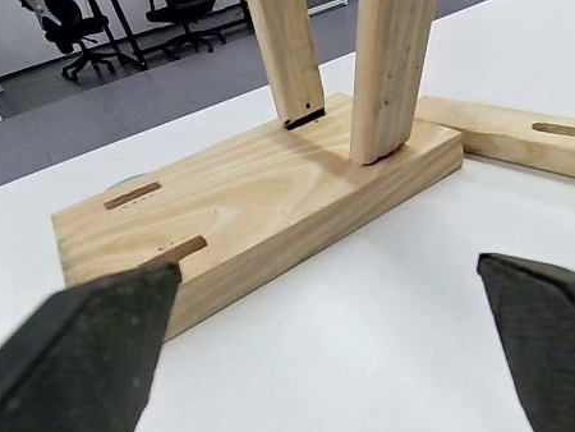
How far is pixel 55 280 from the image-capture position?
261 millimetres

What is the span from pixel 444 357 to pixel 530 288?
10.0cm

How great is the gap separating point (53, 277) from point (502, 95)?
38.6 centimetres

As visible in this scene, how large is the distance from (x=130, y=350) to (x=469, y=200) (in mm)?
223

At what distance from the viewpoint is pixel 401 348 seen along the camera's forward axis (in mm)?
165

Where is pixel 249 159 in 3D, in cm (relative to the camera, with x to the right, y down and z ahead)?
(-2.7, -4.0, 28.6)

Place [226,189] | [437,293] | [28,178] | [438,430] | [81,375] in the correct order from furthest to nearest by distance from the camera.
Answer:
[28,178], [226,189], [437,293], [438,430], [81,375]

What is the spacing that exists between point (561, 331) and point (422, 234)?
16.7 centimetres

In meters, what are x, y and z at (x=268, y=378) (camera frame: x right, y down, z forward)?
(-0.008, 0.073, 0.166)

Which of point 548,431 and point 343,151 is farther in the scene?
point 343,151

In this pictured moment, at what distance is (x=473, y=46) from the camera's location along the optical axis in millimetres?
452

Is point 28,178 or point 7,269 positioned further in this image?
point 28,178

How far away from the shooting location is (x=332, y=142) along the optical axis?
28.0 cm

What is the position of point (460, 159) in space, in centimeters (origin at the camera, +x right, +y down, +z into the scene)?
(11.8, -3.8, 26.3)

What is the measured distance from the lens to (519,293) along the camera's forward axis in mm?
75

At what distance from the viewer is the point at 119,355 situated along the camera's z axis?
0.071m

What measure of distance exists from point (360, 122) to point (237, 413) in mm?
169

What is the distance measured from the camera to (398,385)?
0.151 meters

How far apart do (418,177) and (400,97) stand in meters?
0.052

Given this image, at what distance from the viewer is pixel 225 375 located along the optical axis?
0.567 feet

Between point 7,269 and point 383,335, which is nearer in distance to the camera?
point 383,335

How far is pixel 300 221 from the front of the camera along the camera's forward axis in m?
0.215

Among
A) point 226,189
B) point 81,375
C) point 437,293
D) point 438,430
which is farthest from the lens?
point 226,189
